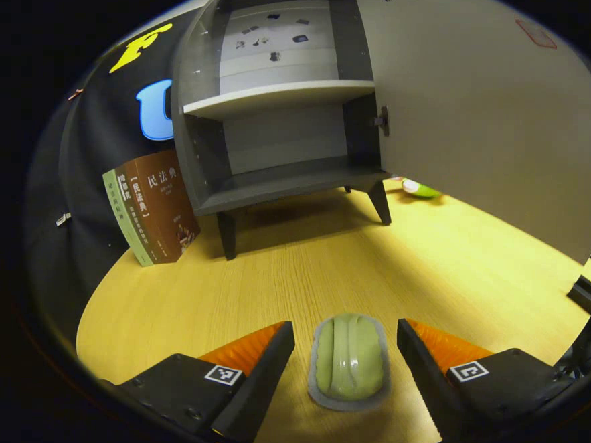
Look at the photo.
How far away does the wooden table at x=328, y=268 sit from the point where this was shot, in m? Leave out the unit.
0.329

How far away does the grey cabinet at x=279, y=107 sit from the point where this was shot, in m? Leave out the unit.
0.452

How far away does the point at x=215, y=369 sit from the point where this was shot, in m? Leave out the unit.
0.075

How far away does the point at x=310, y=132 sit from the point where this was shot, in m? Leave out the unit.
0.543

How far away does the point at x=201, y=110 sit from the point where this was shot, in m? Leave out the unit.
0.303

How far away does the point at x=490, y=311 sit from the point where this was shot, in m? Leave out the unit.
0.159

